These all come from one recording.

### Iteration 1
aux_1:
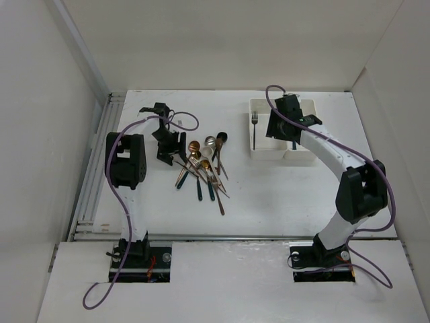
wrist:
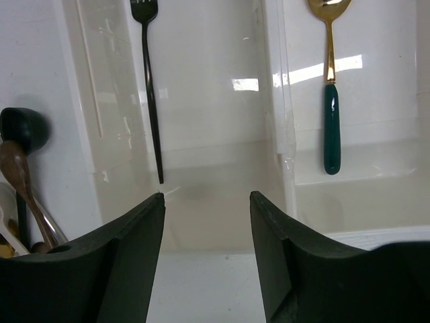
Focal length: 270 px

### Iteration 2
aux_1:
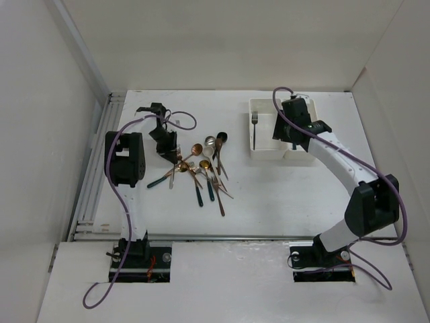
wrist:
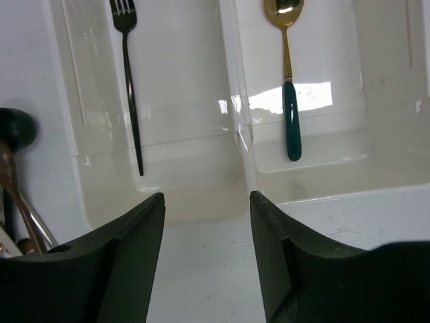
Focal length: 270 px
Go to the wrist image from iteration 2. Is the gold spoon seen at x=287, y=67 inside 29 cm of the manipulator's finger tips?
yes
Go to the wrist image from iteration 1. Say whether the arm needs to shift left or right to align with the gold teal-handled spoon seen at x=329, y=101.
right
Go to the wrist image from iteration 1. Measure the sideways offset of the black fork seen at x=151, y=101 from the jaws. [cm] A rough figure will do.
left 6
